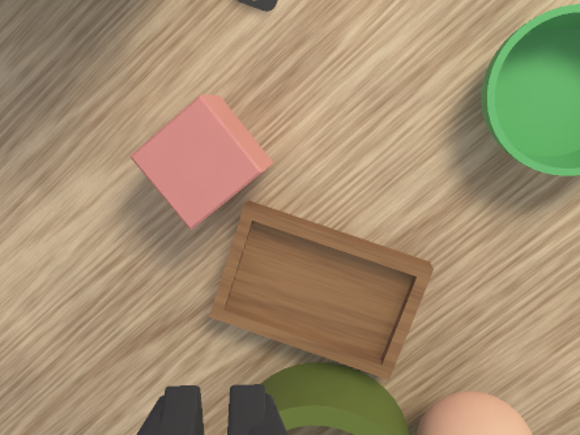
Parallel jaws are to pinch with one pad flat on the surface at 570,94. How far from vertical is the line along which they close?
Roughly 0°
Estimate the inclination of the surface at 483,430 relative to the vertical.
Roughly 40°
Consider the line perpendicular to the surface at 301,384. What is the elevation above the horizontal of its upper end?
Roughly 0°
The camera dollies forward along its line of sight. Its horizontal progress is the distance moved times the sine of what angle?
Roughly 12°
